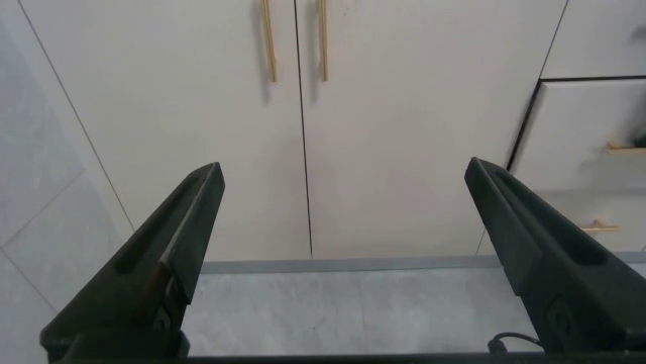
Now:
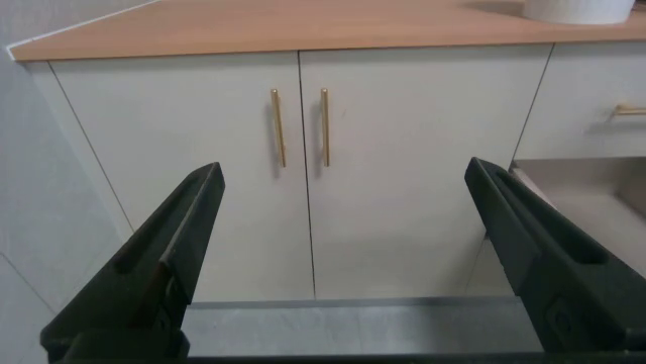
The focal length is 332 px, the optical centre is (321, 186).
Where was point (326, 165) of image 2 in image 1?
[323, 81]
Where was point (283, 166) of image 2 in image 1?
[273, 82]
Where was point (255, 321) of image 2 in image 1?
[246, 286]
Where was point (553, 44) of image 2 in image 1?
out of view
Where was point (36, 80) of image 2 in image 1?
out of view
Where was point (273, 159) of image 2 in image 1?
[262, 76]
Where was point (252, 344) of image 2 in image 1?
[242, 310]
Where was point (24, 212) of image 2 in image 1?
out of view
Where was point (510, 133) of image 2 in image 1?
[535, 44]
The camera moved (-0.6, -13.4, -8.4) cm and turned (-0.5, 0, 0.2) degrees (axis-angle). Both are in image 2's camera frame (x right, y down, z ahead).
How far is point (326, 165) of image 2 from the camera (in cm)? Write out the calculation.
Same point in image 1: (323, 81)
Lens distortion: small
Corrected for the turn = (323, 81) rotated by (0.5, 0, -0.2) degrees = (323, 78)
Disparity in y = 78 - 165 = -87 px
Pixels from centre = 78 - 186 = -108 px
Depth = (focal length * move down - pixels from centre * move ahead) / disparity = (332 * (-13.4) - (-108) * (-8.4)) / (-87) = (-4448.8 - 907.2) / (-87) = -5356 / (-87) = 61.6 cm
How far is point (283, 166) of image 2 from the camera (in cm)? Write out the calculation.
Same point in image 1: (273, 82)
Lens distortion: small
Corrected for the turn = (273, 82) rotated by (0.5, 0, -0.2) degrees = (272, 79)
Disparity in y = 79 - 166 = -87 px
Pixels from centre = 79 - 186 = -107 px
Depth = (focal length * move down - pixels from centre * move ahead) / disparity = (332 * (-13.4) - (-107) * (-8.4)) / (-87) = (-4448.8 - 898.8) / (-87) = -5347.6 / (-87) = 61.5 cm
